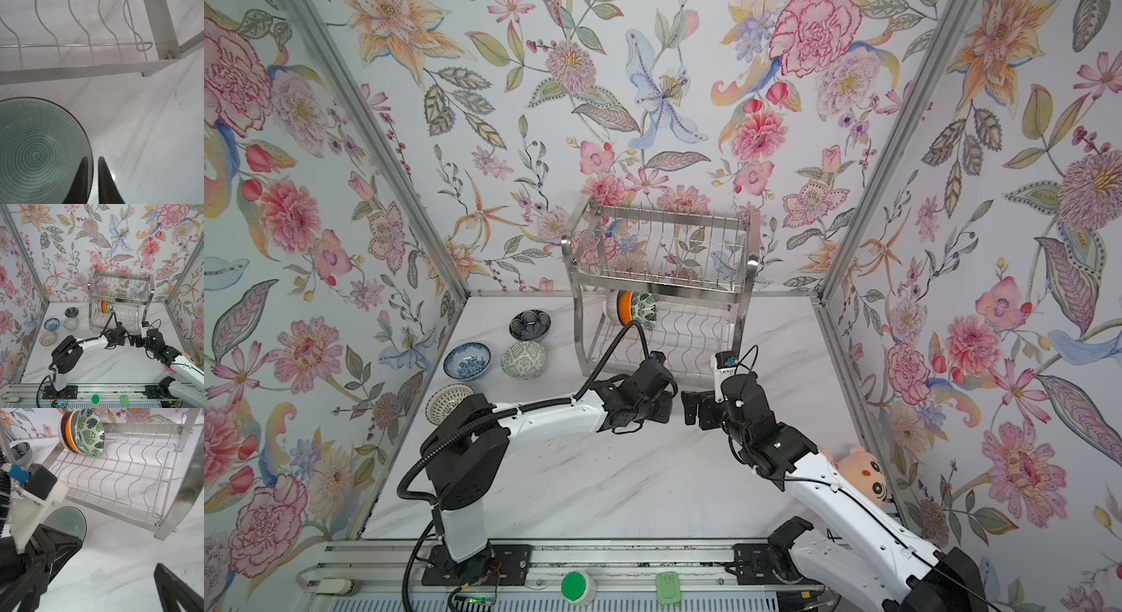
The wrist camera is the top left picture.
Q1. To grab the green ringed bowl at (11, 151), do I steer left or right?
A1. It's left for the green ringed bowl at (11, 151).

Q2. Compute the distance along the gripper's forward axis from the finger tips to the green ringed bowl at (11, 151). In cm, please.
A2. Estimated 2.3 cm.

